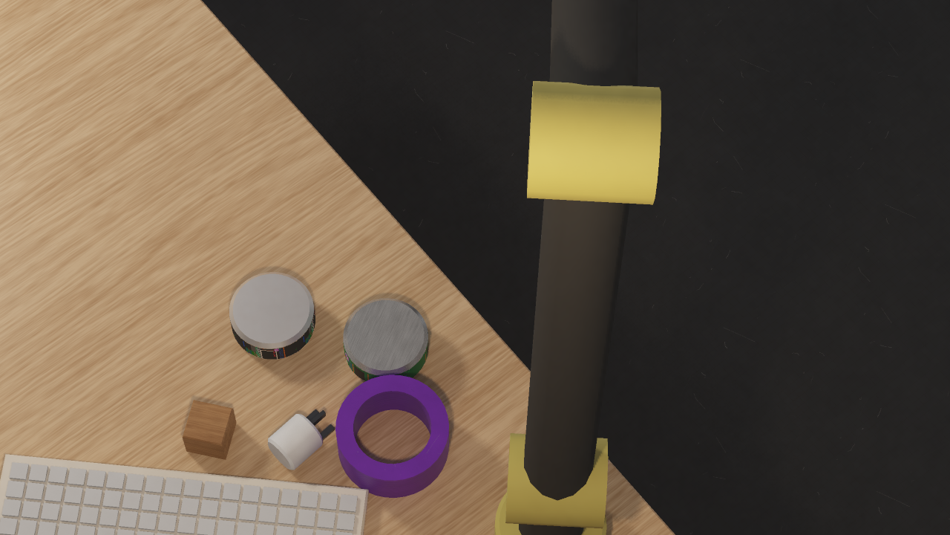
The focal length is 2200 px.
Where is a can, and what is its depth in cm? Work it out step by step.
Position in the image: (385, 339)
Edge pixels: (344, 342), (427, 335)
Apparent span = sqrt((427 - 344)**2 + (342 - 335)**2) = 83 px
Real span ~ 8.3 cm
Distance = focal length * real span / apparent span = 2200 * 8.3 / 83 = 220.0 cm
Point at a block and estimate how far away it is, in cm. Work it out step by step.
Position in the image: (209, 429)
Edge pixels: (204, 455), (215, 404)
Apparent span = sqrt((215 - 204)**2 + (455 - 404)**2) = 52 px
Real span ~ 5.1 cm
Distance = focal length * real span / apparent span = 2200 * 5.1 / 52 = 215.8 cm
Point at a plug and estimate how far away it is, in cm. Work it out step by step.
Position in the image: (298, 439)
Edge pixels: (276, 458), (325, 415)
Apparent span = sqrt((325 - 276)**2 + (458 - 415)**2) = 65 px
Real span ~ 6.5 cm
Distance = focal length * real span / apparent span = 2200 * 6.5 / 65 = 220.0 cm
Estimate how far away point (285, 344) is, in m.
2.19
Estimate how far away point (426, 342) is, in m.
2.19
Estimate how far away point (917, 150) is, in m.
3.22
